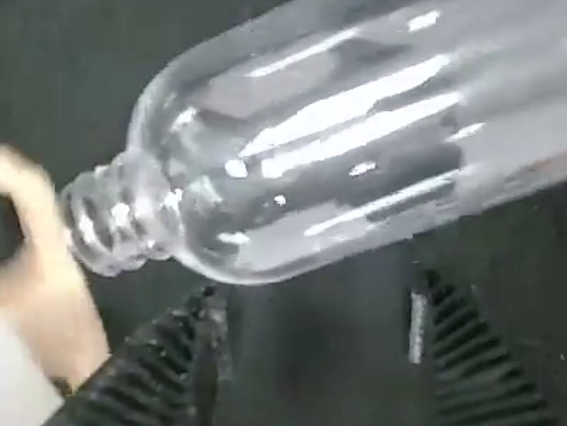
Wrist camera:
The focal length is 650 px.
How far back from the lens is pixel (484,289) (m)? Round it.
0.15 metres, roughly.
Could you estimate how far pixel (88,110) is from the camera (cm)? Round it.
Roughly 13 centimetres.
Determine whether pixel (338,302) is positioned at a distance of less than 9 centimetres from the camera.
No.
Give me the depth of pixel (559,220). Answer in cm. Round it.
14 centimetres or so.
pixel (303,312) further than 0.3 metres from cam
No.
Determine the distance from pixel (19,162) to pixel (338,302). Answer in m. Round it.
roughly 0.08 metres
